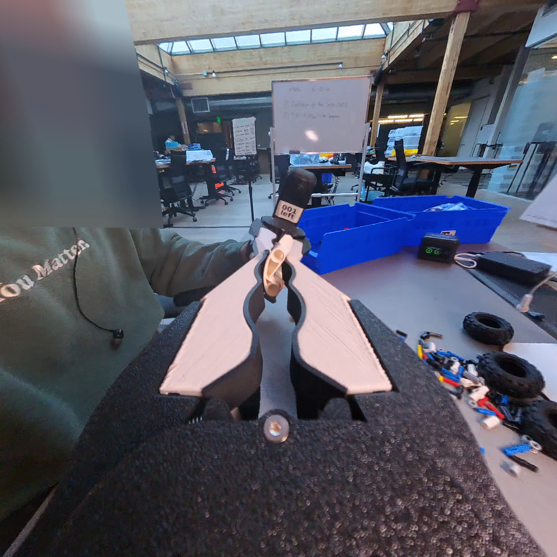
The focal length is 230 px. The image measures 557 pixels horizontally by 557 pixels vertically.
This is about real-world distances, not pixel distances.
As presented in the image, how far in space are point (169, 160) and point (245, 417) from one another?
3.83 metres

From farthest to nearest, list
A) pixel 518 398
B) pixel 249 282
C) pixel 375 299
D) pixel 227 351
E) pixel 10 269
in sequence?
pixel 375 299 > pixel 518 398 > pixel 10 269 > pixel 249 282 > pixel 227 351

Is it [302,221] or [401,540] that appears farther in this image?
[302,221]

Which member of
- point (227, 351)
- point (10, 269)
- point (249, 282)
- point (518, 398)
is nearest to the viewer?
point (227, 351)

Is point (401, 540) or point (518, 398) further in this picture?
point (518, 398)

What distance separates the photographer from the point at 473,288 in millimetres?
462

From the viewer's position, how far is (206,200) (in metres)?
4.79

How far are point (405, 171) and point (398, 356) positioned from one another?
150.42 inches

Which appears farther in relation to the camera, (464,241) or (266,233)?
(464,241)

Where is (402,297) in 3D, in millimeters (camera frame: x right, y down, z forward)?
(238, 36, 448)

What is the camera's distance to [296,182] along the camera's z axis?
33.5 centimetres

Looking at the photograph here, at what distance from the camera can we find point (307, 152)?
2372 millimetres

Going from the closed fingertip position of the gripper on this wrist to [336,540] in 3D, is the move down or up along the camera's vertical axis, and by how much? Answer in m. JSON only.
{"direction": "down", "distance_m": 0.057}

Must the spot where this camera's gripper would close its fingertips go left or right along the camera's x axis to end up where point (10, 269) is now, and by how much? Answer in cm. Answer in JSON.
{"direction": "left", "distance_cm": 24.1}

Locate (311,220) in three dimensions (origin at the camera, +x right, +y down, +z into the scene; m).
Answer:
(0.097, -0.171, 0.688)

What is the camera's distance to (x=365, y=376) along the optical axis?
0.07 metres

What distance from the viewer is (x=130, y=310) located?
1.105 ft

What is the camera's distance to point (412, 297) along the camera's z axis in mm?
446

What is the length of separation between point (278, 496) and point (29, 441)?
10.54 inches

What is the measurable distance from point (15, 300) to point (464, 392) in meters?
0.46

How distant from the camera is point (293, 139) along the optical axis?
232.1cm

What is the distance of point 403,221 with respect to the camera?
0.57 metres

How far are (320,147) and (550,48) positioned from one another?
5.12m

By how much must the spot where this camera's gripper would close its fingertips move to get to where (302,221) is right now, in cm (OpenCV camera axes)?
(6.9, -15.0, 52.1)

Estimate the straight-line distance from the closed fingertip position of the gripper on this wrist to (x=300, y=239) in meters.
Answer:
0.21

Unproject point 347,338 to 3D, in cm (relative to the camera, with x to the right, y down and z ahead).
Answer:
(2.3, 2.0, 7.9)

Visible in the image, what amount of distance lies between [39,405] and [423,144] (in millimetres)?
6524
